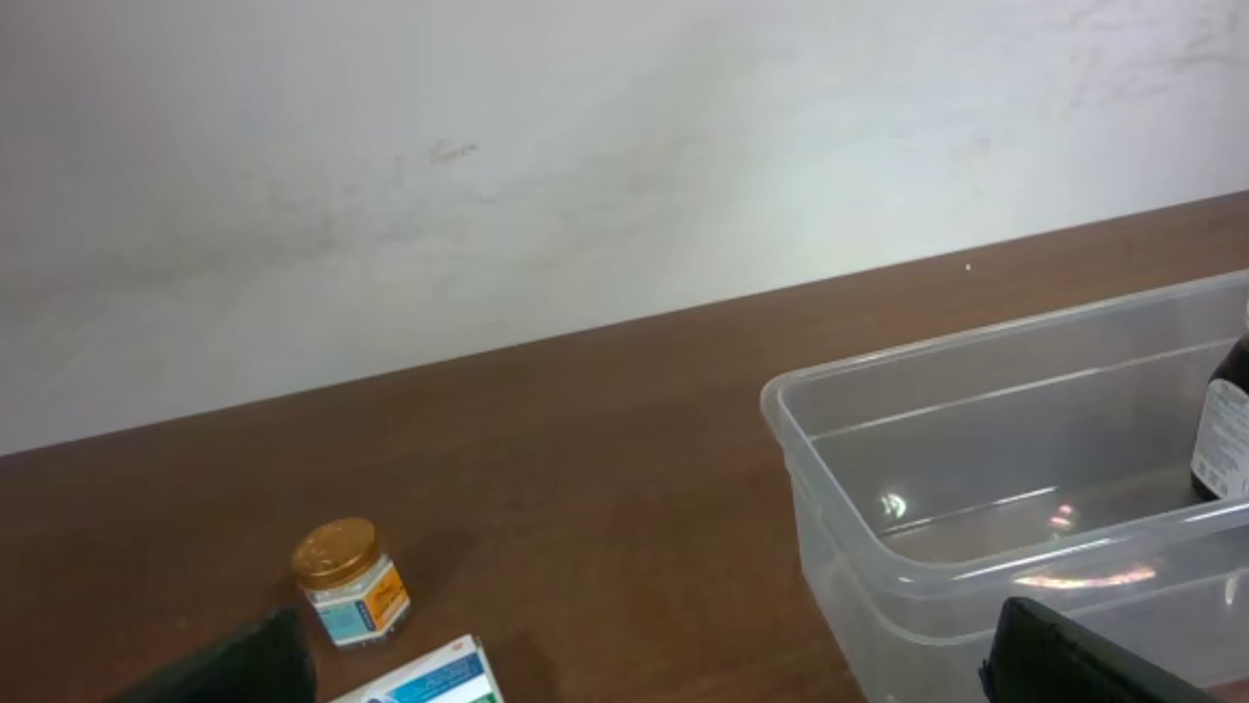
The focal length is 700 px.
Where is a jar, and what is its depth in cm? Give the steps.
Position in the image: (344, 569)
Opposite edges: (321, 526), (379, 637)
Span in pixels = sqrt((379 - 321)**2 + (637 - 526)**2) = 125 px
Real span ~ 5.9 cm
Distance = focal length * real span / span in pixels = 700 * 5.9 / 125 = 33.0 cm
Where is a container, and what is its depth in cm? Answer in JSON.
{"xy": [988, 444], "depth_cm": 33.5}
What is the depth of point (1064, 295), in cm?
54.7
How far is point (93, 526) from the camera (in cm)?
46.2
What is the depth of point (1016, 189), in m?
0.642
